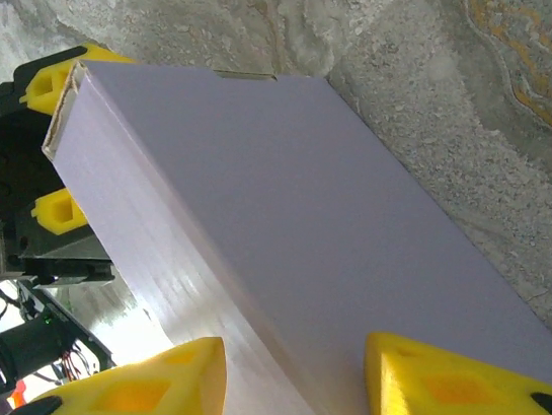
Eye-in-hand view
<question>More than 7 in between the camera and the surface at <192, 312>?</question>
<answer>nope</answer>
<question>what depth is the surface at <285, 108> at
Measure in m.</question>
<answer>0.172 m</answer>
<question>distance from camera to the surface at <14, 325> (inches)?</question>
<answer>23.6 in</answer>
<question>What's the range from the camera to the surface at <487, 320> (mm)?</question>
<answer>155 mm</answer>
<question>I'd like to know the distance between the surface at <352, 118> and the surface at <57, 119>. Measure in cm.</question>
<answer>13.8 cm</answer>
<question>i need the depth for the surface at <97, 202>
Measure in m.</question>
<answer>0.130 m</answer>
